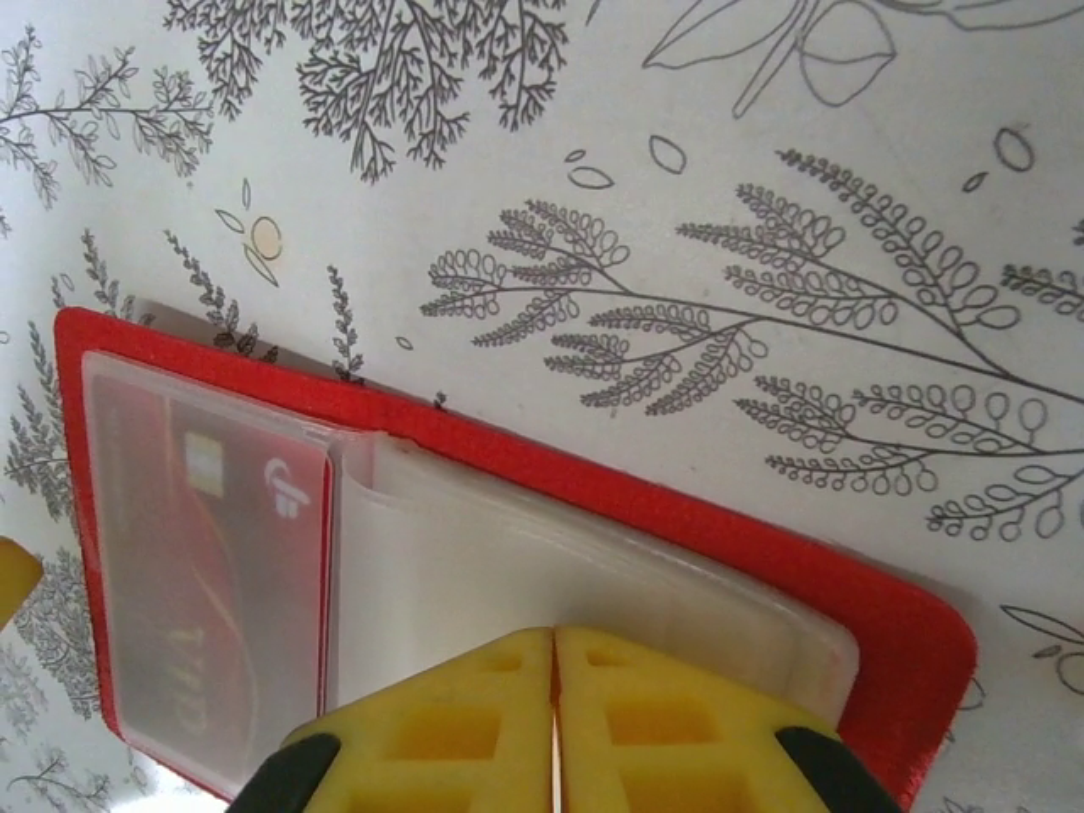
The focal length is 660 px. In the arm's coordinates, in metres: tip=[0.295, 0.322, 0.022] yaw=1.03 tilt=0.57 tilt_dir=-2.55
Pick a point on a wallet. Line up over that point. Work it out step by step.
Wallet: at (510, 463)
Where the gripper would land: (582, 630)
Gap right in the picture: about -0.010 m
Gap up in the picture: about 0.027 m
Picture right, in the arm's axes = (cos(yaw), sin(yaw)) = (cos(1.03), sin(1.03)) = (0.515, 0.857)
Picture up, in the arm's axes = (-sin(yaw), cos(yaw)) = (-0.857, 0.515)
Move = gap right * picture right + gap up * picture up = -0.010 * (0.515, 0.857) + 0.027 * (-0.857, 0.515) = (-0.028, 0.005) m
Target = tip + move = (0.295, 0.322) + (-0.028, 0.005) = (0.267, 0.327) m
Distance to move = sqrt((-0.028)^2 + 0.005^2) = 0.028 m
Lined up before the move (within 0.02 m)? 0.028 >= 0.02, so no
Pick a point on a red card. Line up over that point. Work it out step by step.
Red card: at (212, 561)
Where the gripper would land: (582, 630)
Gap right in the picture: about -0.071 m
Gap up in the picture: about 0.002 m
Picture right, in the arm's axes = (cos(yaw), sin(yaw)) = (cos(1.03), sin(1.03)) = (0.515, 0.857)
Picture up, in the arm's axes = (-sin(yaw), cos(yaw)) = (-0.857, 0.515)
Move = gap right * picture right + gap up * picture up = -0.071 * (0.515, 0.857) + 0.002 * (-0.857, 0.515) = (-0.038, -0.060) m
Target = tip + move = (0.295, 0.322) + (-0.038, -0.060) = (0.257, 0.262) m
Distance to move = sqrt((-0.038)^2 + (-0.060)^2) = 0.071 m
Lined up before the move (within 0.02 m)? 0.071 >= 0.02, so no
